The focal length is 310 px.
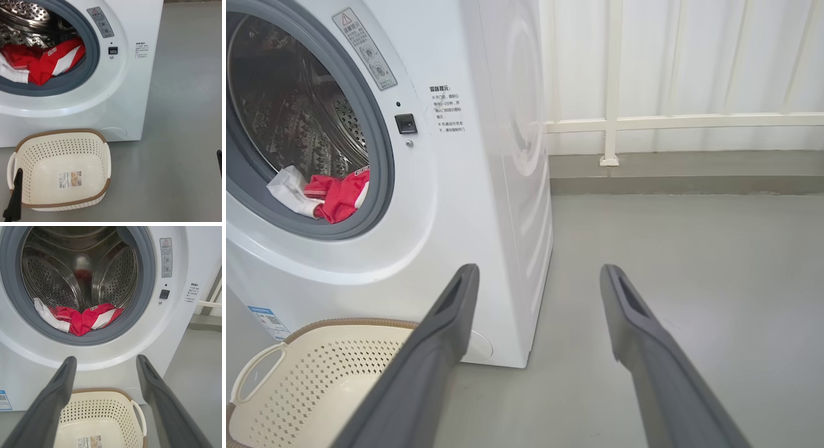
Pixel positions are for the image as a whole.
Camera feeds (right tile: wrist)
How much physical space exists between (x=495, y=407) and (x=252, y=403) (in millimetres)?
374

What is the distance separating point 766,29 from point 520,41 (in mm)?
1028

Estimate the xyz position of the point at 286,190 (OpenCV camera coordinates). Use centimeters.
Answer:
(-38.7, -5.4, 49.9)

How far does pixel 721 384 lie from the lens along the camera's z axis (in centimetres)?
48.4

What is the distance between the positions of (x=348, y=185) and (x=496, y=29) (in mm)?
327

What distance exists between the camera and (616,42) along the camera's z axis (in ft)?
3.46

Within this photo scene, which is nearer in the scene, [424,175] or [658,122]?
[424,175]

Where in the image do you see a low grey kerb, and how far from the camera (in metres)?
(723, 183), 1.043 metres

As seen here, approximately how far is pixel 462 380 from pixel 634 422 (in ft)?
1.02

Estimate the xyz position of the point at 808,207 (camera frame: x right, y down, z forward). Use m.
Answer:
(0.882, -0.053, 0.920)

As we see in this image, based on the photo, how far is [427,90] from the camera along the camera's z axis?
1.024ft

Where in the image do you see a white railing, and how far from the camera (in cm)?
[729,119], 109.7 cm

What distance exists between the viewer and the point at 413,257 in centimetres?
43.5

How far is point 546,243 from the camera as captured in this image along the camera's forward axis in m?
0.75

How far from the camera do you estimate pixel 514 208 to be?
1.486 ft

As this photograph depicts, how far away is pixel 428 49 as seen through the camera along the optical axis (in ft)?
0.96

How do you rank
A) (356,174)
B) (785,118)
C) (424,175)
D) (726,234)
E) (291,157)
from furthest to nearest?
(785,118)
(726,234)
(291,157)
(356,174)
(424,175)

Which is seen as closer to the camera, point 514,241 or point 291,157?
point 514,241

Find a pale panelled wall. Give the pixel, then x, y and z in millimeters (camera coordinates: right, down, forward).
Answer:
(692,57), at (576, -577, 1077)

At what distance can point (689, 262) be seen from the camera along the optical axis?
2.537ft
